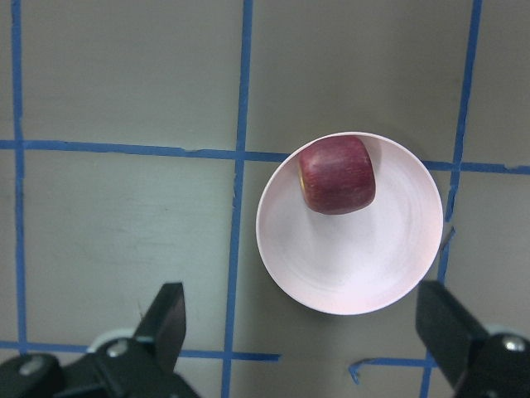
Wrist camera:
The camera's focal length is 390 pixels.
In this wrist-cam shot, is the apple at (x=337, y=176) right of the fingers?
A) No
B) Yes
B)
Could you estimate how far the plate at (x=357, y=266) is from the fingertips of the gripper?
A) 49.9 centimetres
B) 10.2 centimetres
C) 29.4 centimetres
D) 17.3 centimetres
C)
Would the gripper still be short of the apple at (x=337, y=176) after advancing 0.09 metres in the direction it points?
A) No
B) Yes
B)
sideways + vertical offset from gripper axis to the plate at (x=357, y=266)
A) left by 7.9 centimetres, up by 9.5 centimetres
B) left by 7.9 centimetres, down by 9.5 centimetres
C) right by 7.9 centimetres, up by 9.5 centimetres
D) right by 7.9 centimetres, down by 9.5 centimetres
D)
